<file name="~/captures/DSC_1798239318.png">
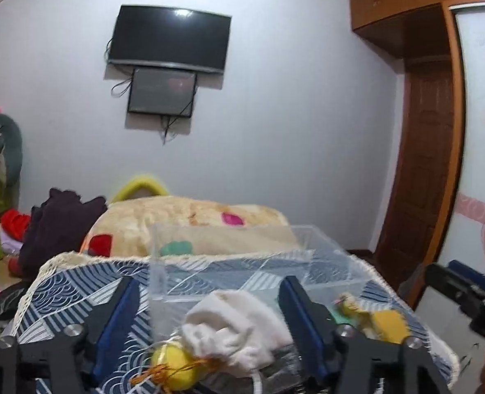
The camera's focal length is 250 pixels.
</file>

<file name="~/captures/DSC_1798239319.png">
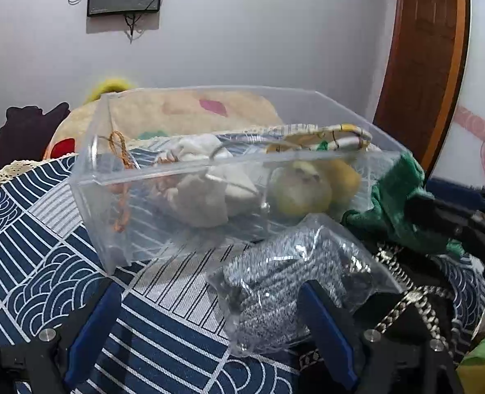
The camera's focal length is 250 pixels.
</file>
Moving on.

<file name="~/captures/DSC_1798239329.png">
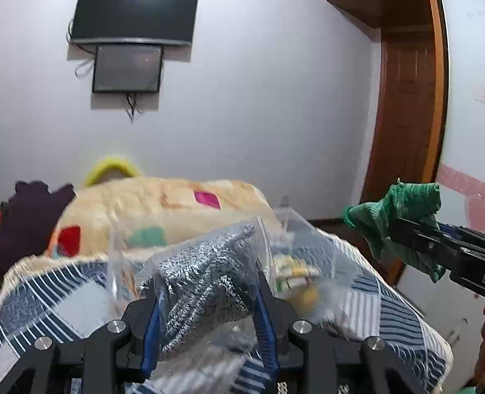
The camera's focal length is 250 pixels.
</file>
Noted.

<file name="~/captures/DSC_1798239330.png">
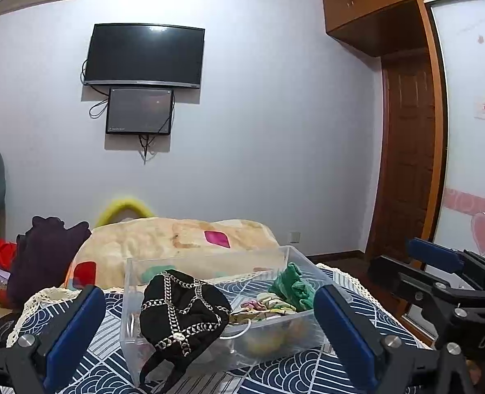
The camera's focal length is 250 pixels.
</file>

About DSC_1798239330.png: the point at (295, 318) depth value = 23 centimetres
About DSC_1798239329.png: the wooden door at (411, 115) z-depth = 170 centimetres
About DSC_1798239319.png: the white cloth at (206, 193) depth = 14 centimetres
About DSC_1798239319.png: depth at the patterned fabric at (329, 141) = 16 centimetres
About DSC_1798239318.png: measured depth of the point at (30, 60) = 104 centimetres
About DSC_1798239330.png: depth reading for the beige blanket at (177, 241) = 77 centimetres
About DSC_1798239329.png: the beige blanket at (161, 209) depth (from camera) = 70 centimetres
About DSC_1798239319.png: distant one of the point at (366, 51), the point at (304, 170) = The point at (366, 51)
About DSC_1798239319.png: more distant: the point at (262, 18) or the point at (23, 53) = The point at (262, 18)
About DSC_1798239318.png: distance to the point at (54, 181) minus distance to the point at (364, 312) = 111 centimetres
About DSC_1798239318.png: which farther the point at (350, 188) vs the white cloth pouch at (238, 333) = The point at (350, 188)
